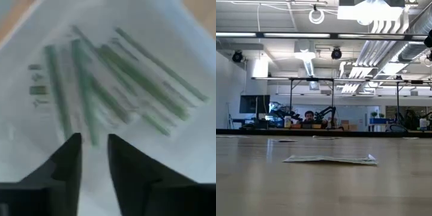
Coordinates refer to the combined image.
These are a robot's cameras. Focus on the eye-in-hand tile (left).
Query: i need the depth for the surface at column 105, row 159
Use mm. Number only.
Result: 174
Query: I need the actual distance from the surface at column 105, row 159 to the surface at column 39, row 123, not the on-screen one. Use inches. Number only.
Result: 2.6
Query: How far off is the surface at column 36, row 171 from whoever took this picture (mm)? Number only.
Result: 60
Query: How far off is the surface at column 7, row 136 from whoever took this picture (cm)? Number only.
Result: 15.5
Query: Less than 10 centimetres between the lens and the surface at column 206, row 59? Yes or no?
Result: No.
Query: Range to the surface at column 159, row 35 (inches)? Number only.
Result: 6.6
